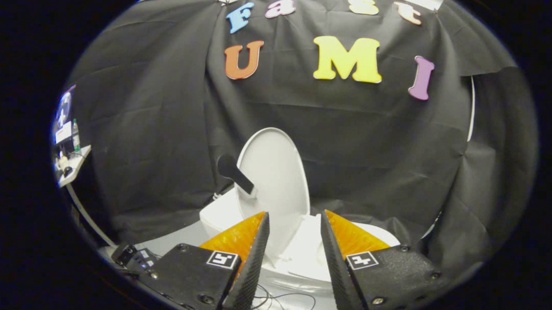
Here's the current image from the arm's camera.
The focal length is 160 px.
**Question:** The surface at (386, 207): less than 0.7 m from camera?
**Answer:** Yes.

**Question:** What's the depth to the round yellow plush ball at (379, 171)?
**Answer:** I'd need a view that shows the round yellow plush ball, and this one doesn't.

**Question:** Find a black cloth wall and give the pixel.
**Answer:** (375, 131)

